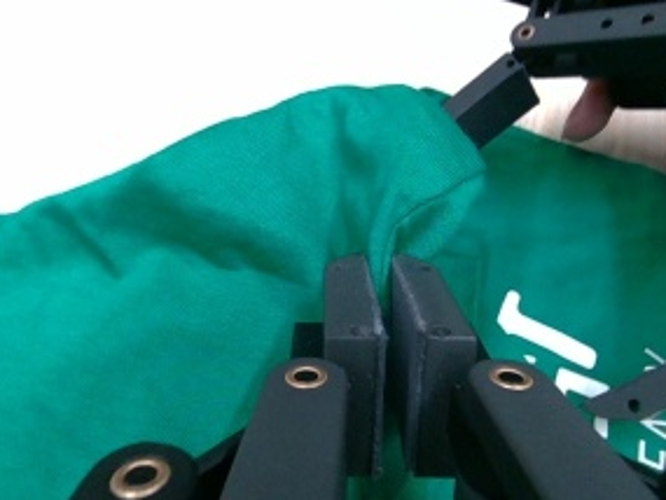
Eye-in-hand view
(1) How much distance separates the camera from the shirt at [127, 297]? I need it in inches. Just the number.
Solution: 4.6
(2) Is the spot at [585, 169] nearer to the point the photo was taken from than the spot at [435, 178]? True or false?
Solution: false
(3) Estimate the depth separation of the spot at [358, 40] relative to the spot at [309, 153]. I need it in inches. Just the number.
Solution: 3.9
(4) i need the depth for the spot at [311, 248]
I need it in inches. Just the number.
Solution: 4.8
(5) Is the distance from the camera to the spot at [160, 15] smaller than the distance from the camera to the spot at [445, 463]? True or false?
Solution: false
